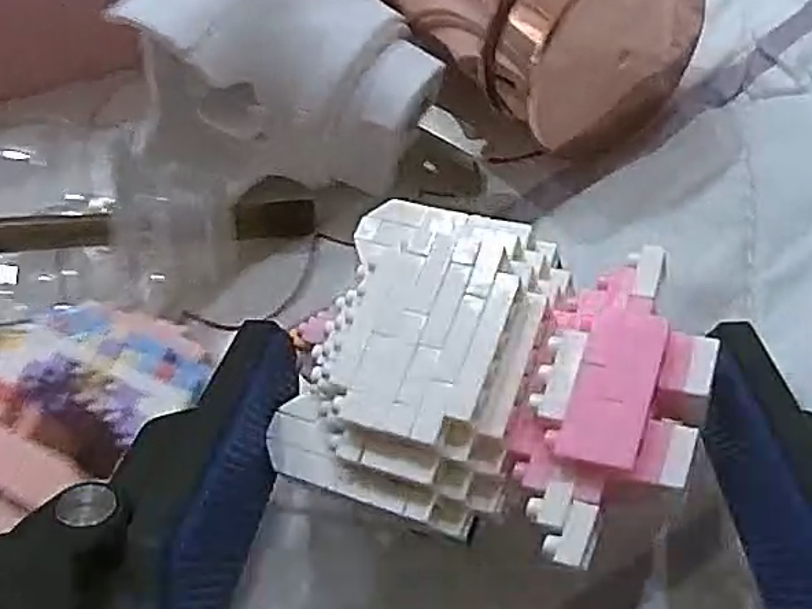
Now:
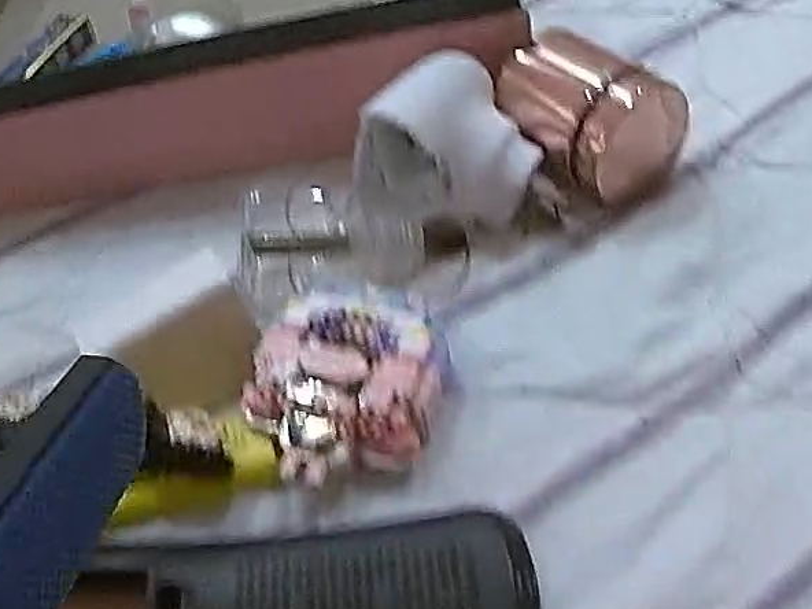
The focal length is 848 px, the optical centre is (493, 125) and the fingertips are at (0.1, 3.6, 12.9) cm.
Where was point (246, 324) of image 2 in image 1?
out of view
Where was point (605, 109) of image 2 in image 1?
out of view
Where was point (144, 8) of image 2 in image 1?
out of view
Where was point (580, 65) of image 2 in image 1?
out of view
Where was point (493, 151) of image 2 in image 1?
[344, 67]
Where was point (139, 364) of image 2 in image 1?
out of view
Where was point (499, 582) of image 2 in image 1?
out of view
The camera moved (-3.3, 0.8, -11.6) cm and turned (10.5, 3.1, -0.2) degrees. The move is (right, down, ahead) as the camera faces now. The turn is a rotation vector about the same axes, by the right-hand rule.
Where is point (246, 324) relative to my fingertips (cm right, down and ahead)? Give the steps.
In image 1: out of view, so can't triangulate
Estimated depth ≈ 21.8 cm
Right of the camera ≈ -6.7 cm
Down from the camera ≈ 5.4 cm
From the fingertips = (right, down, depth) − fingertips = (-6.7, 5.4, 21.8) − (0.1, 3.6, 12.9) = (-6.8, 1.8, 8.9) cm
Between the fingers? no
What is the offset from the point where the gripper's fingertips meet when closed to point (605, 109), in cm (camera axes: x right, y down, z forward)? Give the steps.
In image 1: out of view, so can't triangulate
Estimated depth ≈ 25.3 cm
Right of the camera = (x − centre x) × depth ÷ focal length = (605 − 493) × 25.3 ÷ 848 = 3.3 cm
Down from the camera = (y − centre y) × depth ÷ focal length = (109 − 125) × 25.3 ÷ 848 = -0.5 cm
From the fingertips = (right, down, depth) − fingertips = (3.3, -0.5, 25.3) − (0.1, 3.6, 12.9) = (3.2, -4.1, 12.4) cm
Between the fingers? no
